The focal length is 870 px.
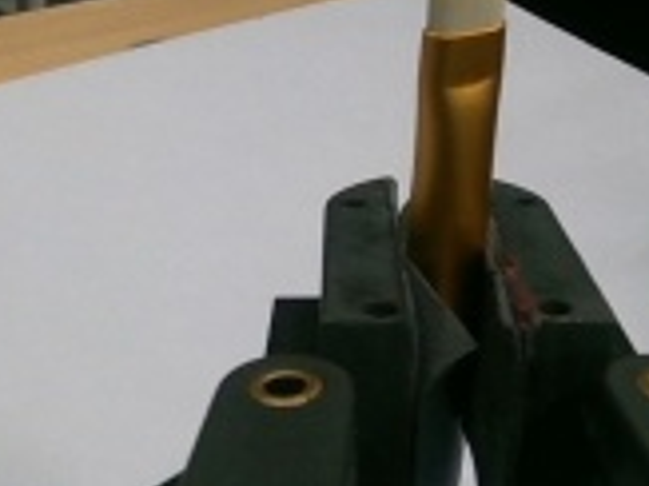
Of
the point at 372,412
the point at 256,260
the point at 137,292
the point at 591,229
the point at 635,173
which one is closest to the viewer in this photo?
the point at 372,412

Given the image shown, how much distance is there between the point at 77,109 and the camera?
1.335 ft

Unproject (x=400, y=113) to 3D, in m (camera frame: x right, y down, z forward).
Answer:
(0.040, -0.069, 0.458)

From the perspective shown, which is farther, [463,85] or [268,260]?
[268,260]

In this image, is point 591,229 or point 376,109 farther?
point 376,109

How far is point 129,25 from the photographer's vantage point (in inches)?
20.67

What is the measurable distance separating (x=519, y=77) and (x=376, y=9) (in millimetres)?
106

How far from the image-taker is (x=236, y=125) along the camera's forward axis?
1.381 ft

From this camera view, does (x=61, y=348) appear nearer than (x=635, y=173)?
Yes

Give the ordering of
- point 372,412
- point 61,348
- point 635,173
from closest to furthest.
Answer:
point 372,412
point 61,348
point 635,173

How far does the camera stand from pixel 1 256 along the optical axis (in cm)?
32.4

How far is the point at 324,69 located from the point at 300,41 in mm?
34

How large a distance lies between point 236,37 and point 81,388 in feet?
0.879

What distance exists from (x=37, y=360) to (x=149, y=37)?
282 millimetres

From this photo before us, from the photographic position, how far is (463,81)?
0.088 meters

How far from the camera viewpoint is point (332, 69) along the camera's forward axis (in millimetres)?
482

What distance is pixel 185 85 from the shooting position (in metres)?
0.441

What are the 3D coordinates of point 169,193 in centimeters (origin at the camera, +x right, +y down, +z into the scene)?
(-6.6, -2.2, 37.1)

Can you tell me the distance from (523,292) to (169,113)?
1.165ft

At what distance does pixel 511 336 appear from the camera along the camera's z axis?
80mm

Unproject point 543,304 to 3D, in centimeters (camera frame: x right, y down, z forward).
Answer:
(2.0, 0.6, 8.1)

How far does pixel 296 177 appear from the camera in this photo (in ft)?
1.300

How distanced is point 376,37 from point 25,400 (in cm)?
33.0
